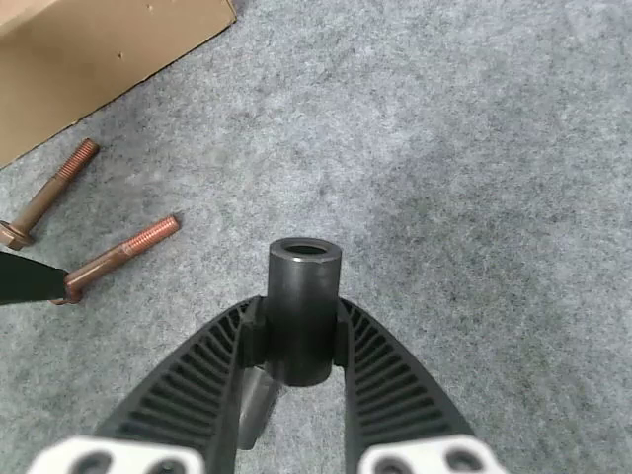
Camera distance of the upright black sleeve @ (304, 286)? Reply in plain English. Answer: 12 cm from the camera.
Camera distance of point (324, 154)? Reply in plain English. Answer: 23 cm from the camera.
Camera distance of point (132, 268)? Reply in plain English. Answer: 24 cm from the camera.
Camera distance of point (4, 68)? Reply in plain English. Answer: 23 cm from the camera.
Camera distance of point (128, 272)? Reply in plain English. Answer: 24 cm from the camera.
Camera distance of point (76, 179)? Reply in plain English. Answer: 26 cm from the camera.
